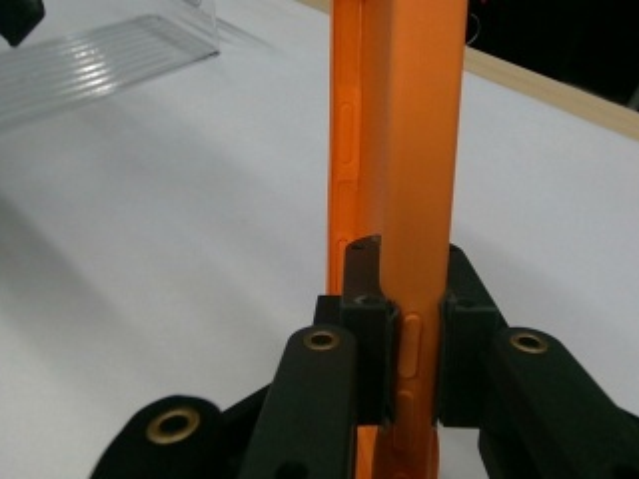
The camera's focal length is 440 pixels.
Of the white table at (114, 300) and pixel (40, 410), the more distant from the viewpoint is the white table at (114, 300).
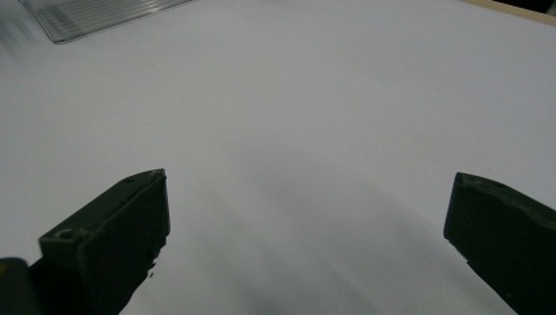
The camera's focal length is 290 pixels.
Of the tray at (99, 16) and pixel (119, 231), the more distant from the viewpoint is the tray at (99, 16).
